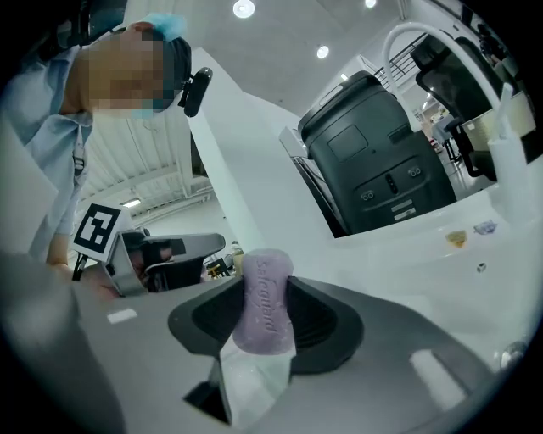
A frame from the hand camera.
Checking: how far is the surface at column 193, row 215 from my camera right now? I need it in centimetres. Round it. Answer in a sentence.
Answer: The distance from the camera to the surface at column 193, row 215 is 346 centimetres.
30 centimetres — is the surface at column 159, row 284 closer than that to the camera? Return a boolean.
Answer: true
What's the z-distance of the surface at column 225, row 221 from the camera? I need it in centimetres. Round it. Answer in a sentence.
Answer: From where the picture was taken, the surface at column 225, row 221 is about 389 centimetres away.
Camera-to-surface at column 323, row 228 range? I need it in centimetres. Round it. Answer in a sentence.
Answer: Measured from the camera, the surface at column 323, row 228 is 39 centimetres away.
Less than 31 centimetres from the camera: is that where the surface at column 382, row 152 is? Return a boolean.
Answer: false
What's the distance from my viewpoint to the surface at column 166, row 248? I need it in centimetres. Round it. Answer in a sentence.
Answer: The distance from the camera to the surface at column 166, row 248 comes out to 12 centimetres.
